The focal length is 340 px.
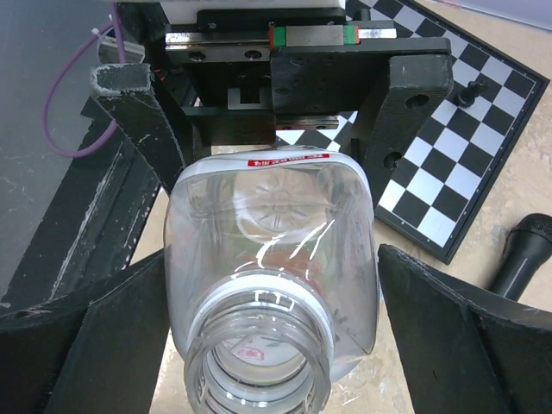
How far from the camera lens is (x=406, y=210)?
0.40 m

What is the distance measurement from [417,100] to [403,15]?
1.500 ft

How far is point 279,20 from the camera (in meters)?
0.11

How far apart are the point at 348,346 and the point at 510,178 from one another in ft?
1.45

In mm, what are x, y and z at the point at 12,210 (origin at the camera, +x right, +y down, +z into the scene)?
(-311, -2, 386)

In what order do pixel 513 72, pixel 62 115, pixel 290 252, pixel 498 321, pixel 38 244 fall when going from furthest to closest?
1. pixel 513 72
2. pixel 62 115
3. pixel 38 244
4. pixel 290 252
5. pixel 498 321

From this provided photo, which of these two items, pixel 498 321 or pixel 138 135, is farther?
pixel 138 135

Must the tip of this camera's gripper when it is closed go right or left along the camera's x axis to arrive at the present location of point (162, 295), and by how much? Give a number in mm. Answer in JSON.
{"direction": "left", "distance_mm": 42}

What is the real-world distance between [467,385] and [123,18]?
42.8cm

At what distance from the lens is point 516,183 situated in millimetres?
440

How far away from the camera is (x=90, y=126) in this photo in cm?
42.1

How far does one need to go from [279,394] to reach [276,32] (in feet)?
0.37

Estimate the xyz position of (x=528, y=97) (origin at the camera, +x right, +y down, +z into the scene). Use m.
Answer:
(0.333, -0.157, 0.455)

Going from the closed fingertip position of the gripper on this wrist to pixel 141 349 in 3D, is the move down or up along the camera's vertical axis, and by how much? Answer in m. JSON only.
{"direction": "down", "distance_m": 0.024}

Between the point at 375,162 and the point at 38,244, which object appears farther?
the point at 38,244

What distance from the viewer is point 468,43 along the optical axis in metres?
0.47

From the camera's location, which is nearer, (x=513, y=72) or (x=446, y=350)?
(x=446, y=350)

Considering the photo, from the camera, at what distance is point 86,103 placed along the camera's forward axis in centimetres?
42.9

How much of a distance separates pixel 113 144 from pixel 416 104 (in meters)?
0.40

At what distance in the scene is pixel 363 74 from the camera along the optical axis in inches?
4.81

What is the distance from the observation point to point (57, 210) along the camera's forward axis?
0.39 m

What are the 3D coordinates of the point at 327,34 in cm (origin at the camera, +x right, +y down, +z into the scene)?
(1.5, -5.9, 11.1)

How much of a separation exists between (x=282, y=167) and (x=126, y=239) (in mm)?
338

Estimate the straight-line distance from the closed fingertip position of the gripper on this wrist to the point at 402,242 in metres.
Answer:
0.30

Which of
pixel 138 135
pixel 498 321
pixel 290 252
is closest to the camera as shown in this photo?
pixel 498 321

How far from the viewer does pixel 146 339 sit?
10.7cm

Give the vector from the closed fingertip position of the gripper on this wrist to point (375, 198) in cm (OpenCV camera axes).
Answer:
(4.5, -2.4, 1.2)
